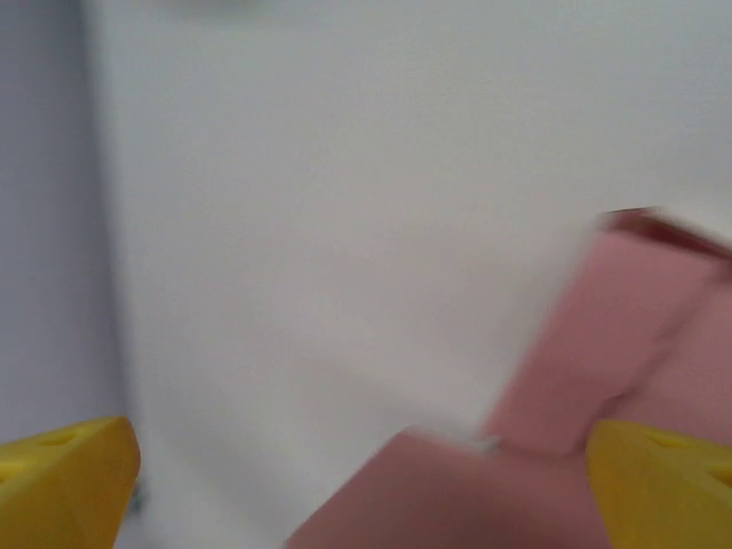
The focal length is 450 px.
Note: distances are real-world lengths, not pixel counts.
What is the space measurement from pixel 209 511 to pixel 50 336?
281mm

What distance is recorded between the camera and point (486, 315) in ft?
0.718

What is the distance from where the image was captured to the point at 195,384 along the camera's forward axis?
47.1cm

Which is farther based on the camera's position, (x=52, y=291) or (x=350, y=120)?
(x=52, y=291)

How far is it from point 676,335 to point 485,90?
12.6 centimetres

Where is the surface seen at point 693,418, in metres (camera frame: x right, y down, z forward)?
(0.125, 0.054, 0.167)

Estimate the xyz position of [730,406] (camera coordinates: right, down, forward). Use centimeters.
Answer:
(13.2, 4.7, 15.9)

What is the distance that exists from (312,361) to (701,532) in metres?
0.275

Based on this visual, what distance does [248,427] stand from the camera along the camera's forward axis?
1.355 ft

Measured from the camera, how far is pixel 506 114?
7.62 inches

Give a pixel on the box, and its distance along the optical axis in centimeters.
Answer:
(623,319), 17.2 centimeters

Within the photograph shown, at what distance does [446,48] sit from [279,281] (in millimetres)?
192

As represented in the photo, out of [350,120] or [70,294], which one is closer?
[350,120]

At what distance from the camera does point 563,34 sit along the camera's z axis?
0.568 feet

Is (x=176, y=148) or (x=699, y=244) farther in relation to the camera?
(x=176, y=148)

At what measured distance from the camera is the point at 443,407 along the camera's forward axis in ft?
0.822

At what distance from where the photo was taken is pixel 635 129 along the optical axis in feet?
0.536

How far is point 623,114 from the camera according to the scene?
0.165 metres
